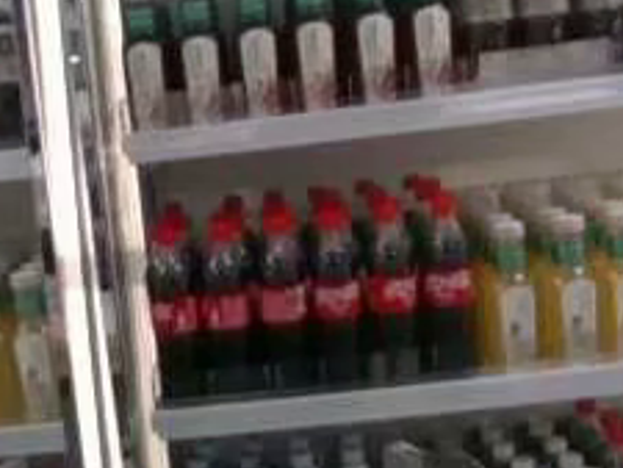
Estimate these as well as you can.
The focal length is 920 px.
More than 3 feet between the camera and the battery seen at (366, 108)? can't see any battery
